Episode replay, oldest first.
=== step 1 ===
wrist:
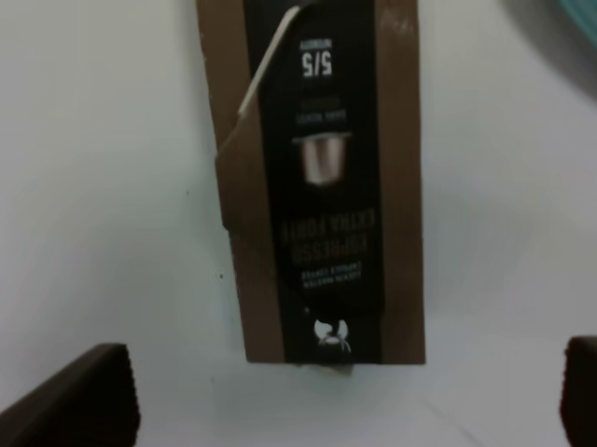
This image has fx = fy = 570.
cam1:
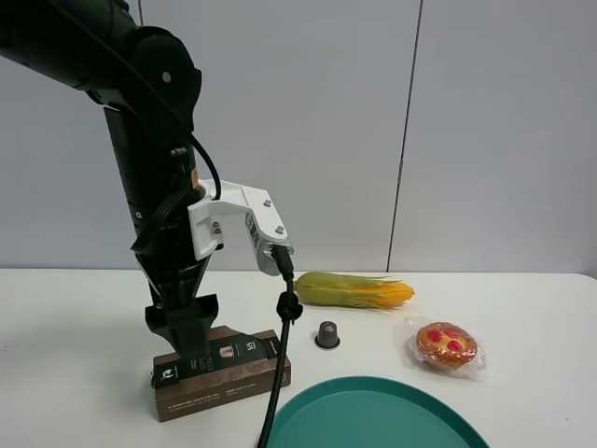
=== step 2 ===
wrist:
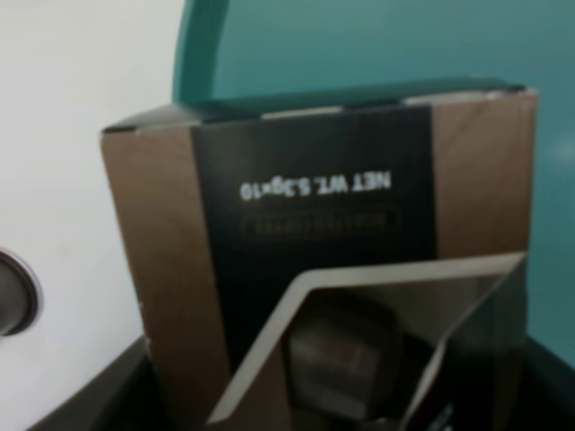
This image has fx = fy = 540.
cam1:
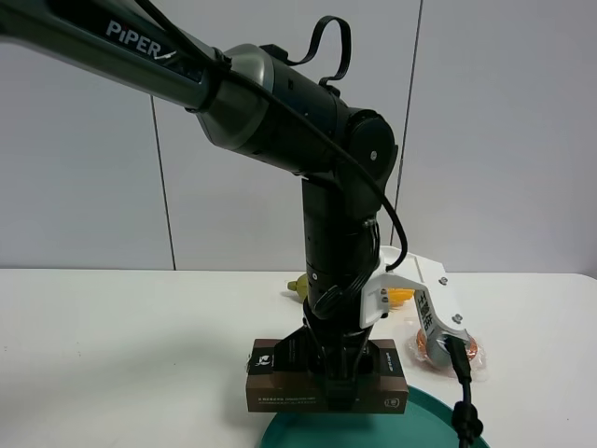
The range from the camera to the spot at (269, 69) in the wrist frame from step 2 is 0.122 m.
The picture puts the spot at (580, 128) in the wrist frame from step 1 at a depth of 0.187 m.
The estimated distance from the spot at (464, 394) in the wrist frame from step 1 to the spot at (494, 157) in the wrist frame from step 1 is 0.088 m.
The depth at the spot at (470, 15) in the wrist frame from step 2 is 0.115 m.
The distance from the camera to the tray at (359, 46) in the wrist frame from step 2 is 0.119 m.
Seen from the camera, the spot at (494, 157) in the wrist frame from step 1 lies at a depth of 0.191 m.
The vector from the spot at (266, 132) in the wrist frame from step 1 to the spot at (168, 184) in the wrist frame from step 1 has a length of 0.051 m.
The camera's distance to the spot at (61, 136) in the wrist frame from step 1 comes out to 0.196 m.
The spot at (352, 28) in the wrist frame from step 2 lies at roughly 0.118 m from the camera.
